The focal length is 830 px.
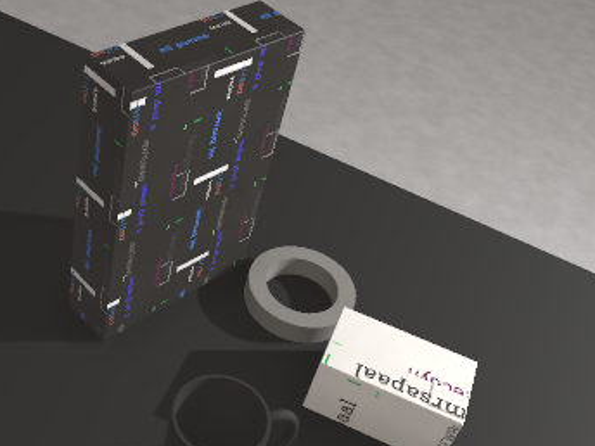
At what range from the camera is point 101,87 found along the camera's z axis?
2.006ft

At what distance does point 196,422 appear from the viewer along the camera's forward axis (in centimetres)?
68.8

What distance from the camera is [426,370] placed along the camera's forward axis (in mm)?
756

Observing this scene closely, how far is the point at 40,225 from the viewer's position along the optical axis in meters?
0.864

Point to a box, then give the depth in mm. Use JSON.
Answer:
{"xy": [393, 386], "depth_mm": 733}

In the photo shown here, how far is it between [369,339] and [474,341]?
0.173 m

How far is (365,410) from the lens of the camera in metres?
0.751

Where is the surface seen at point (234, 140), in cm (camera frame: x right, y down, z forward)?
(-5.6, -7.2, 73.0)

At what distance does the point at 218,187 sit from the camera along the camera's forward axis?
759mm

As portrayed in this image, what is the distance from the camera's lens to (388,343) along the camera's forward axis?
76.9 cm

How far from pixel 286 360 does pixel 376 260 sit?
19.2cm

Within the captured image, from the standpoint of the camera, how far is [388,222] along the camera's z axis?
1.003 meters

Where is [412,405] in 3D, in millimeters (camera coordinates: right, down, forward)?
(98, 157, 727)
